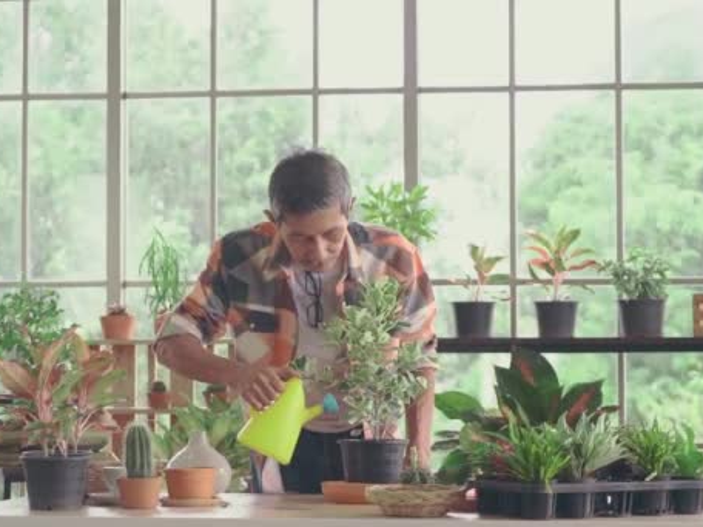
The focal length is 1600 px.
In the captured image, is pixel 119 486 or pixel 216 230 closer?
pixel 119 486

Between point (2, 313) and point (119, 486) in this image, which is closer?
point (119, 486)

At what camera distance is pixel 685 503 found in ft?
9.24

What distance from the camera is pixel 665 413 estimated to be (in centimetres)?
706

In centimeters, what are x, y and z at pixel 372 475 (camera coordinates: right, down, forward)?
(4, 40, 303)

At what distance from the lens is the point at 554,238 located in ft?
23.0

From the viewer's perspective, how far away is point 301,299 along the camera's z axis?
352cm

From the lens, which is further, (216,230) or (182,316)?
(216,230)

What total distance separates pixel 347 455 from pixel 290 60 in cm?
448

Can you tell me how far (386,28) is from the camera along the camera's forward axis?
731cm

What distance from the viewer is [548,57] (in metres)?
7.16

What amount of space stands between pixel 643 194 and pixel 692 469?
4367 millimetres

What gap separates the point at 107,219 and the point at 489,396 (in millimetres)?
1947

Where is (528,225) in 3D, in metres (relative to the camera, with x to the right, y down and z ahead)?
(0.79, -0.17, 7.19)

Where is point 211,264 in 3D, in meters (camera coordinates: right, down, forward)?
(-0.31, 0.00, 3.60)

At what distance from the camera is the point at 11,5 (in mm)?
7594

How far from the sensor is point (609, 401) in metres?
6.99

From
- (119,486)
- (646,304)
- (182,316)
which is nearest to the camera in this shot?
(119,486)

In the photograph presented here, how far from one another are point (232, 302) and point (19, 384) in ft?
2.54

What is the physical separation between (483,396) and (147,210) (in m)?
1.79

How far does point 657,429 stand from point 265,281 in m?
1.02

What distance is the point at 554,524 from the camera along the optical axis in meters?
2.63

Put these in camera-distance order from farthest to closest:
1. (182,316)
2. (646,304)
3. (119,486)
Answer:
(646,304), (182,316), (119,486)
